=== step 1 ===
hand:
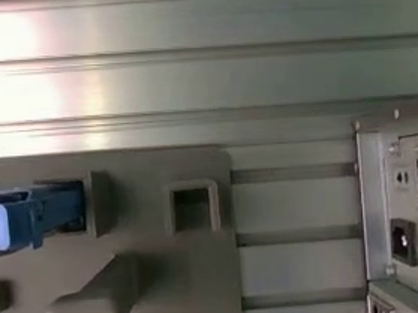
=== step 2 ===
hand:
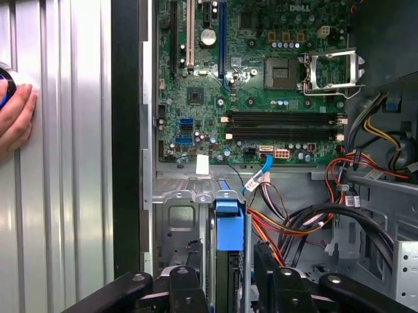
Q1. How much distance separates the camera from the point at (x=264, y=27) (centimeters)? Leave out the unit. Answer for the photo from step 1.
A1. 37.7

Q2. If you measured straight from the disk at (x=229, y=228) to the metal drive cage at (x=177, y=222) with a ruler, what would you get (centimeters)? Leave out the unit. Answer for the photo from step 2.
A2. 16.8

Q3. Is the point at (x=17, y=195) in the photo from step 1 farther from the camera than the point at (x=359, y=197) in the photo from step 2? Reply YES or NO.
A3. NO.

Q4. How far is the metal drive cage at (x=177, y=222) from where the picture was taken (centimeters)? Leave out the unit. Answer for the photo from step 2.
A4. 35.5

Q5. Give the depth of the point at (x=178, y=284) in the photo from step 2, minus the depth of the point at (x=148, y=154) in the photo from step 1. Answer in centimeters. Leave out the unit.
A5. -27.3

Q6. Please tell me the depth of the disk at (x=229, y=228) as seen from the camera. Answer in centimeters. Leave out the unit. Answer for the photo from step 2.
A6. 20.1

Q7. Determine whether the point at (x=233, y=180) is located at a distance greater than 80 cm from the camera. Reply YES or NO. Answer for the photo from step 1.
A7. NO.

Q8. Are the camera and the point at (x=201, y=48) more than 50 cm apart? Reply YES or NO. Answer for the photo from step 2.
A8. NO.

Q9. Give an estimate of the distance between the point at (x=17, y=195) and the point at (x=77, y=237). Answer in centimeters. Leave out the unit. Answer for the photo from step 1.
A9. 13.1

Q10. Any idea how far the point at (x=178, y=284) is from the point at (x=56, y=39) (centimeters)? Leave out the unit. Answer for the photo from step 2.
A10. 37.4

